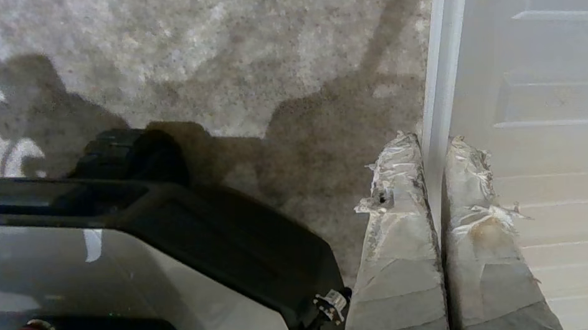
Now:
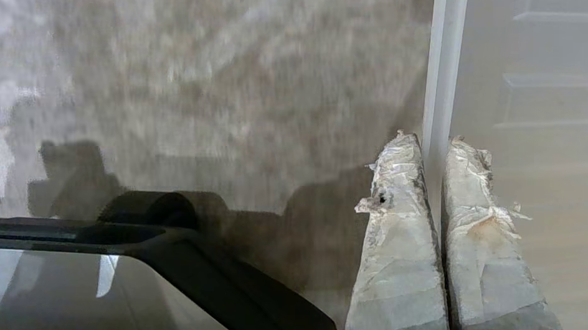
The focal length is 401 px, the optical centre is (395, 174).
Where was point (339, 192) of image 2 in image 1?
[330, 190]
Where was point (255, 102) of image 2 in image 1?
[237, 108]
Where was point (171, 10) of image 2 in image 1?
[130, 10]
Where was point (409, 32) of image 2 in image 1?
[394, 31]
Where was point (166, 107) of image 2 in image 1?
[146, 113]
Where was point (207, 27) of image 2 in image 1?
[174, 29]
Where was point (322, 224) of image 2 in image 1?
[317, 217]
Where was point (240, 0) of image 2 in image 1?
out of view
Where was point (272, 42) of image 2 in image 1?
[247, 45]
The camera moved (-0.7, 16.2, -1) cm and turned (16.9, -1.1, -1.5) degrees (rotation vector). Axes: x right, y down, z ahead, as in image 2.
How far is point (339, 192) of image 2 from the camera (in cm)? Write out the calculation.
Match in image 1: (330, 190)
Lens distortion: small
Corrected for the turn = (330, 190) rotated by (-16.9, 1.1, 1.5) degrees = (332, 312)
Parallax in y = 312 − 192 = 120 px
Pixels from centre = 312 − 174 = 138 px
Depth = (focal length × move down − pixels from centre × move ahead) / parallax = (401 × 16.2 − 138 × (-1)) / 120 = (6496.2 − (-138)) / 120 = 6634.2 / 120 = 55.3 cm
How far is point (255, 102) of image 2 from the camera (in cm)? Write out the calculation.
Match in image 1: (237, 108)
Lens distortion: small
Corrected for the turn = (237, 108) rotated by (-16.9, 1.1, 1.5) degrees = (247, 223)
Parallax in y = 223 − 102 = 121 px
Pixels from centre = 223 − 174 = 49 px
Depth = (focal length × move down − pixels from centre × move ahead) / parallax = (401 × 16.2 − 49 × (-1)) / 121 = (6496.2 − (-49)) / 121 = 6545.2 / 121 = 54.1 cm
